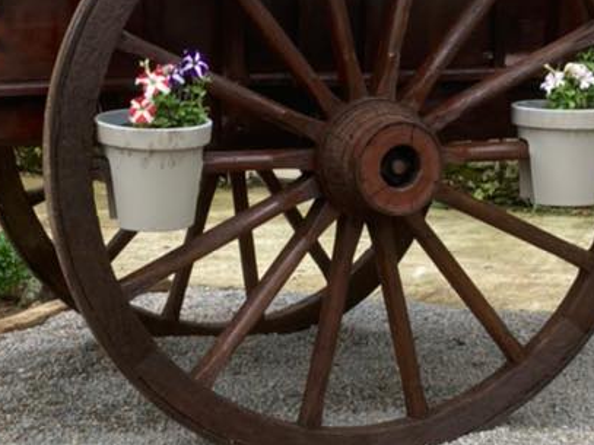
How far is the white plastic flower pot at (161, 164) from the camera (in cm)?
354.1
